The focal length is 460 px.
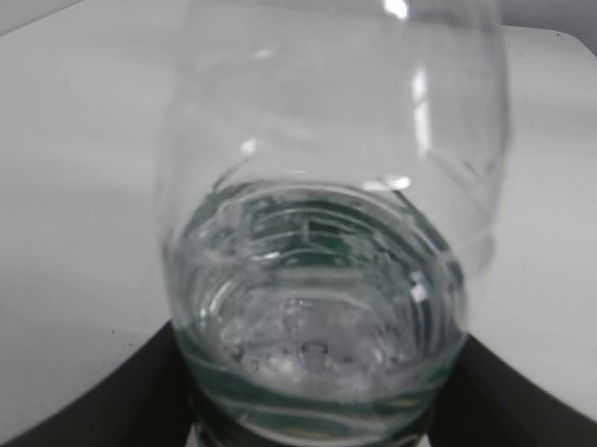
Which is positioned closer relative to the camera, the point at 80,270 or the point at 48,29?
the point at 80,270

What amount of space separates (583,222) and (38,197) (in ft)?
0.976

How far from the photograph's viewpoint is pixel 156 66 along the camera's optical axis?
0.394 meters

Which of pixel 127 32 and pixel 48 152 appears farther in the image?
pixel 127 32

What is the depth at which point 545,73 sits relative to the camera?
1.387 ft

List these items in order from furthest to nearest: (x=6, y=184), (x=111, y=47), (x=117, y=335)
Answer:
(x=111, y=47), (x=6, y=184), (x=117, y=335)

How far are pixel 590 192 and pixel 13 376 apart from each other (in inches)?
12.19

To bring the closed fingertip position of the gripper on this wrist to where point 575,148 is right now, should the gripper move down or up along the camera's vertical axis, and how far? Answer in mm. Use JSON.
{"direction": "up", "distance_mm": 77}

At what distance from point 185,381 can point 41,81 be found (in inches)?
13.49

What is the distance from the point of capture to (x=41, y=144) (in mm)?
291

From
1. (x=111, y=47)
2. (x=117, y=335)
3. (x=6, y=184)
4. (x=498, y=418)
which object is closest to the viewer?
(x=498, y=418)

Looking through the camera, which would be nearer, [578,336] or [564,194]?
[578,336]

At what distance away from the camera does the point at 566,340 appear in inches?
7.54

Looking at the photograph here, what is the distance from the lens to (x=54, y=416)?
0.075 m

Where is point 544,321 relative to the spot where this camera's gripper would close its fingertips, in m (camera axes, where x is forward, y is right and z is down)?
(0.079, 0.103, 0.013)

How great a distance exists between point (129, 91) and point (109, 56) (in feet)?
0.251

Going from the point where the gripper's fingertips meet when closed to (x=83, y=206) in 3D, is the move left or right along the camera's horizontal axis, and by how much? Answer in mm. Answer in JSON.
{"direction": "left", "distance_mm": 117}

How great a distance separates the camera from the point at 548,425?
70 mm

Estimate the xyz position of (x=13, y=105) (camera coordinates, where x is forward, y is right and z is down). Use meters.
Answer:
(0.330, -0.203, -0.073)

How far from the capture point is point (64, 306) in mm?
192

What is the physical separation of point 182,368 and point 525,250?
7.64 inches

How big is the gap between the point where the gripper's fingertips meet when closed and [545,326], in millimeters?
128

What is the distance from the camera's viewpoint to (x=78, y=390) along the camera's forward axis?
0.164 meters

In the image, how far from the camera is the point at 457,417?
9.2 centimetres

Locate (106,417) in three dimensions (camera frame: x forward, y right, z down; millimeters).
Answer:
(74, -30, 33)

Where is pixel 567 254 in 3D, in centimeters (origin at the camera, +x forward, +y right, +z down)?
(23.4, 13.6, 2.3)
